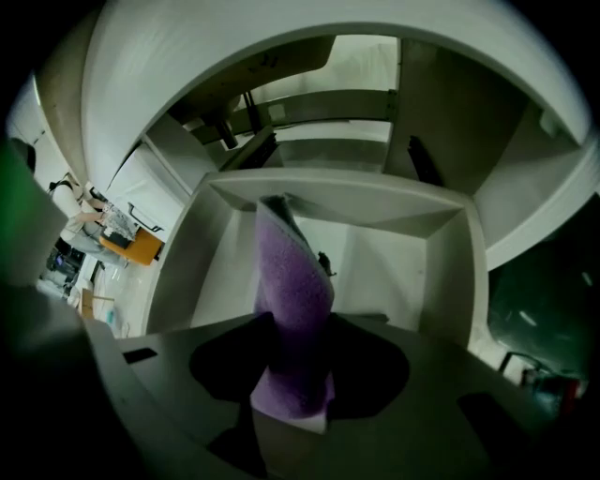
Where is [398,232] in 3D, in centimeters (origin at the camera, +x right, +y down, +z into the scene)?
(8.8, -0.9, 11.3)

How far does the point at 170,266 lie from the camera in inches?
4.05

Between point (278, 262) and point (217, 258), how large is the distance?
0.10 metres

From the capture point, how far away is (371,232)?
0.12 m

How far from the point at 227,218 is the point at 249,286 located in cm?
8.7

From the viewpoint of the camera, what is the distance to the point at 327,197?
10.3 centimetres

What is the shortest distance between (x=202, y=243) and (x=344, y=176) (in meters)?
0.15

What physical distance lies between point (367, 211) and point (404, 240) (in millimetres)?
49

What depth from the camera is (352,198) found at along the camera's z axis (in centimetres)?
9.6

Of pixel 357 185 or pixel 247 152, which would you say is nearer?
pixel 357 185

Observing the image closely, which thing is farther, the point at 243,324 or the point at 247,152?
the point at 247,152

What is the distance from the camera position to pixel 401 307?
0.317 feet

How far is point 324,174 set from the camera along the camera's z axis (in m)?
0.09

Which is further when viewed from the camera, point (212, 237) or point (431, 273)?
point (212, 237)

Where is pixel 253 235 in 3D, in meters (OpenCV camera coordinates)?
(-0.051, -0.007, 0.149)

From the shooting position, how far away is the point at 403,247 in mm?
111

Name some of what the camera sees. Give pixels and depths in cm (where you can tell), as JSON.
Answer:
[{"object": "purple sponge", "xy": [292, 282], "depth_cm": 8.3}, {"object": "open drawer", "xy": [468, 273]}]

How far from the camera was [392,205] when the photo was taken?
0.291ft
